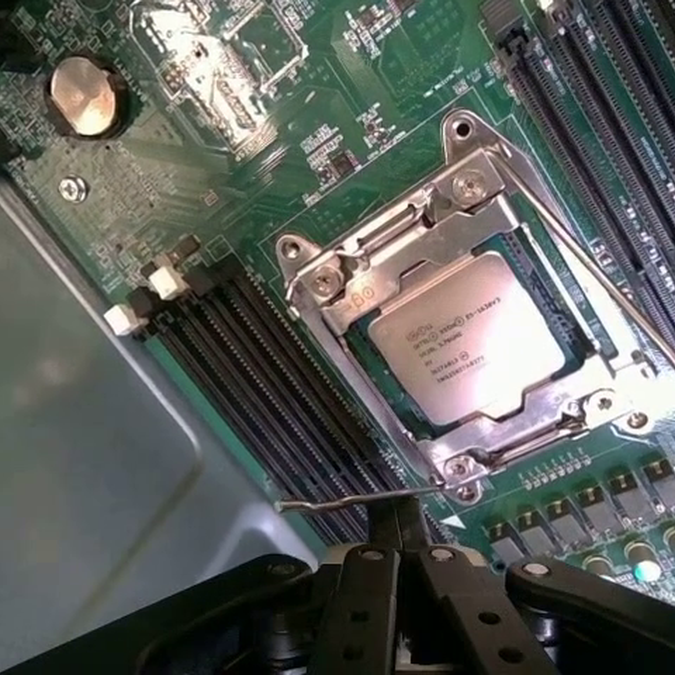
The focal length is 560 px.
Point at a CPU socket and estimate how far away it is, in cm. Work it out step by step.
Position in the image: (481, 345)
Opposite edges: (390, 206), (559, 439)
Size in the image = √((559 − 390)² + (439 − 206)²) = 288 px
Physical size ≈ 8.2 cm
Distance = focal length × physical size / size in the image = 560 × 8.2 / 288 = 15.9 cm
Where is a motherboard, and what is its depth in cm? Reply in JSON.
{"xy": [310, 196], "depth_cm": 15.4}
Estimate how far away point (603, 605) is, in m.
0.088
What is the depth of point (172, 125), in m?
0.154
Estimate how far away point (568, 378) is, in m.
0.151
